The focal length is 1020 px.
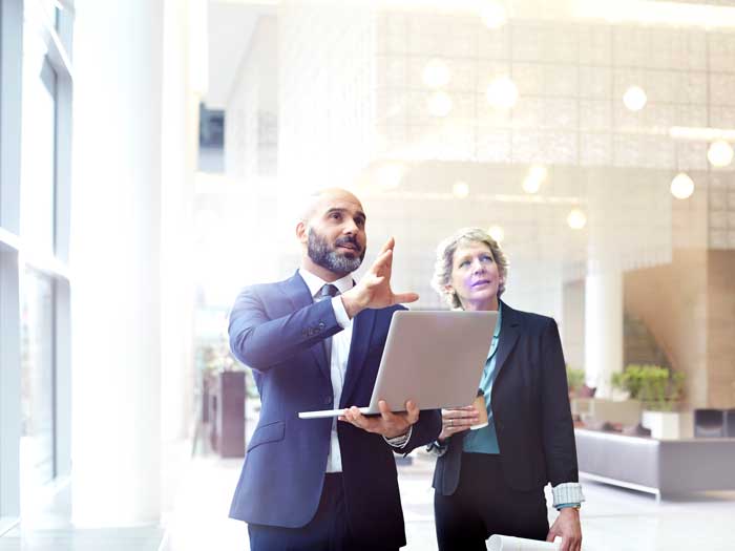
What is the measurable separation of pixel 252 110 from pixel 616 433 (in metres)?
7.44

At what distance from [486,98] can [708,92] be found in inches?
90.4

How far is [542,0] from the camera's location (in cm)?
1098

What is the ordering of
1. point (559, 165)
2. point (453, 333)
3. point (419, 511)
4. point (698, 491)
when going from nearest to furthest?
1. point (453, 333)
2. point (419, 511)
3. point (698, 491)
4. point (559, 165)

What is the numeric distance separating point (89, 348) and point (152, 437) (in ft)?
2.21

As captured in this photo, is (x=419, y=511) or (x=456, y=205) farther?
(x=456, y=205)

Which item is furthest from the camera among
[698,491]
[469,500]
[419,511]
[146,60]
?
[698,491]

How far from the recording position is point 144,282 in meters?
6.31

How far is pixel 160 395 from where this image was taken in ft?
21.0

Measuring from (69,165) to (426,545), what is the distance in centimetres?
486

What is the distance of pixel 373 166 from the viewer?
10883 mm

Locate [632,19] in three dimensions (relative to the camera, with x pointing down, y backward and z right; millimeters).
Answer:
(-2739, -10938, 2834)

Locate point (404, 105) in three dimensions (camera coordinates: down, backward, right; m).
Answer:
(-1.79, -10.74, 0.39)

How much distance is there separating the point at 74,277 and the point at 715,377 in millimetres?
11142

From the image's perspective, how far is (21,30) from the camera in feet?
21.7

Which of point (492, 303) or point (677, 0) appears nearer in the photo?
point (492, 303)

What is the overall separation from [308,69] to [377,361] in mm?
9980

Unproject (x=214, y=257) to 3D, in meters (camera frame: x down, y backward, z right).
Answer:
(-0.34, -19.53, -2.92)

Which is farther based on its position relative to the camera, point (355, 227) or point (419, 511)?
point (419, 511)

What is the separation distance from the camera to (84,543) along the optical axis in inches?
223

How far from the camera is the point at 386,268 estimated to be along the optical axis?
204cm

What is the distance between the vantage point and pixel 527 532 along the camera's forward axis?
271cm

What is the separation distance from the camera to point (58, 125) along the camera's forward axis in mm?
9250
